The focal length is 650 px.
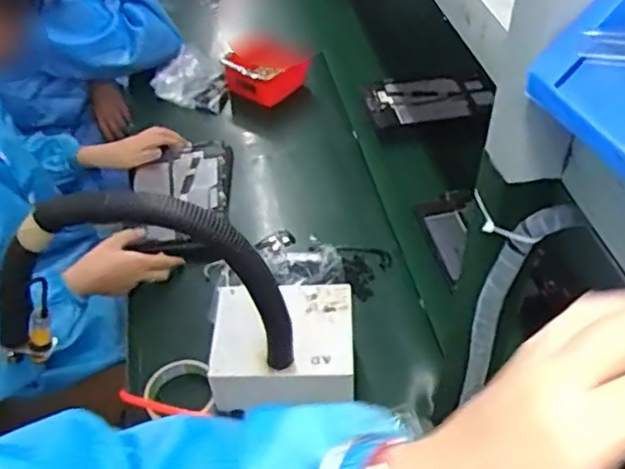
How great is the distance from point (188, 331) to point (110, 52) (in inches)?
23.41

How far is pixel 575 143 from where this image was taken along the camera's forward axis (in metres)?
0.42

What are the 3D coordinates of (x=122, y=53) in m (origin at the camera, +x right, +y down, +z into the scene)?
(-0.340, -0.325, 1.181)

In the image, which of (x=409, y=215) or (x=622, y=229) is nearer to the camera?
(x=622, y=229)

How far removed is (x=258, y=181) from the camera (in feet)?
3.62

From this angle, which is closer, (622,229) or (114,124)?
(622,229)

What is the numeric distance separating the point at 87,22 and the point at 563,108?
1.01 meters

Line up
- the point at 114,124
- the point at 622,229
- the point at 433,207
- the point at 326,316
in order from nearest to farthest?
the point at 622,229
the point at 326,316
the point at 433,207
the point at 114,124

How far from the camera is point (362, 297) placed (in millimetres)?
901

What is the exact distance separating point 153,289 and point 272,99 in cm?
48.5

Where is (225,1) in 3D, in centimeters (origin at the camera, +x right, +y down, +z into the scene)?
(-20.9, -56.4, 158.2)

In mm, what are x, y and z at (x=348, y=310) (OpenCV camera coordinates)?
(41, 88, 750)

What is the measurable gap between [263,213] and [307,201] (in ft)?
0.41

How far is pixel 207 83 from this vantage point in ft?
4.01

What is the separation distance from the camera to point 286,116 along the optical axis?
1221 millimetres

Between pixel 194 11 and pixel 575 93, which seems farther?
pixel 194 11

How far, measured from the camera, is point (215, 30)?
152.6cm

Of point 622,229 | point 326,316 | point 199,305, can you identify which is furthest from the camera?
point 199,305

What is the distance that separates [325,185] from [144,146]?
12.25 inches

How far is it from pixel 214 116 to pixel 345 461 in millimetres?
1032

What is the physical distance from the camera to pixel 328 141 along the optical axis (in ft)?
3.84

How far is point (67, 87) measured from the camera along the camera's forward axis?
126.7cm

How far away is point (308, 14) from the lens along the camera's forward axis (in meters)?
1.69
